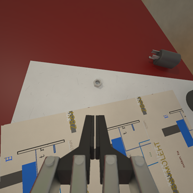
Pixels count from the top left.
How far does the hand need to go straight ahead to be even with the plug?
Close to 14.1 centimetres.

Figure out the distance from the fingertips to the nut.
About 11.1 centimetres straight-line.

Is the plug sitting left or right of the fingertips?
Right.

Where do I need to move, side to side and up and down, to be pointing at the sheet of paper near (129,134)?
That's 5.4 centimetres right and 6.9 centimetres down.

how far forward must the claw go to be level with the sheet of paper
5.2 centimetres ahead.

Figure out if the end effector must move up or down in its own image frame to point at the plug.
I'd say up.

